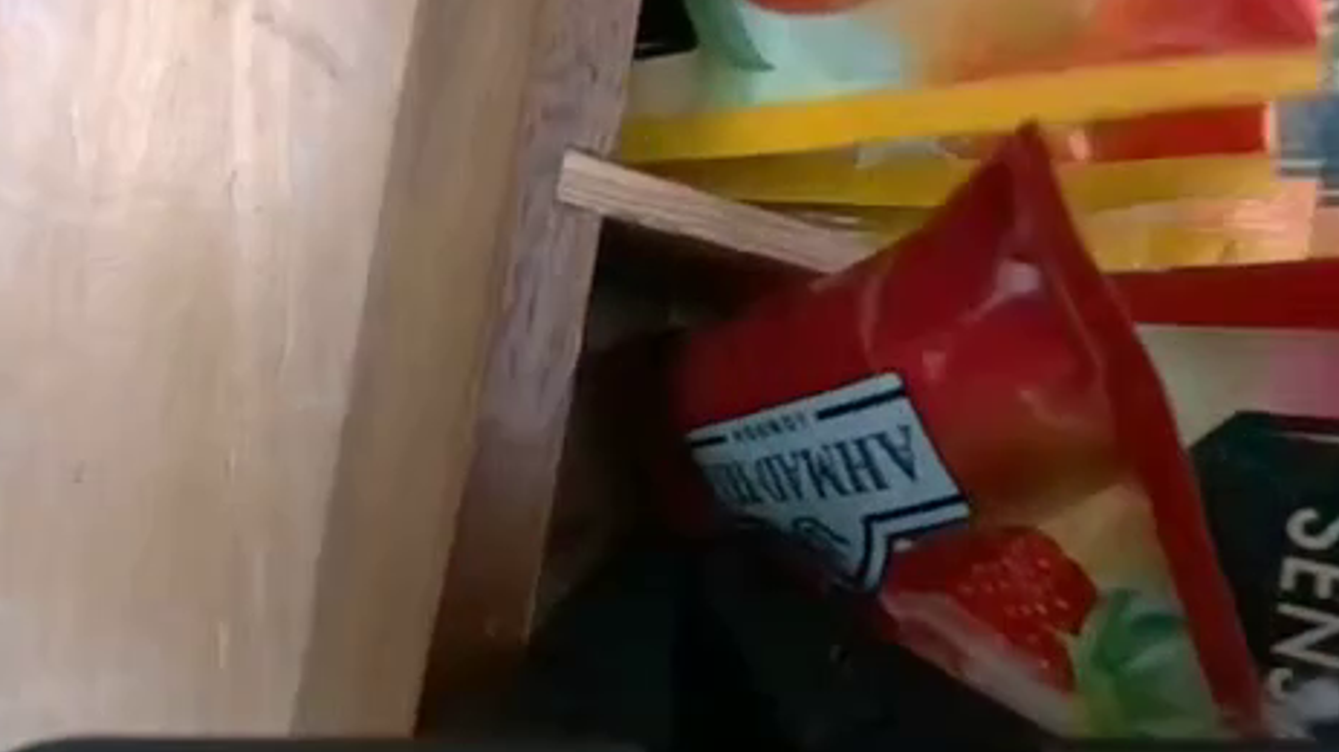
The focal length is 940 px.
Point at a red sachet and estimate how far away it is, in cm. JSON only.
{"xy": [923, 478], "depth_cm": 7.7}
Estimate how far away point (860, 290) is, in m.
0.080
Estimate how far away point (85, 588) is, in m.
0.102
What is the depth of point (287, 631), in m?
0.111
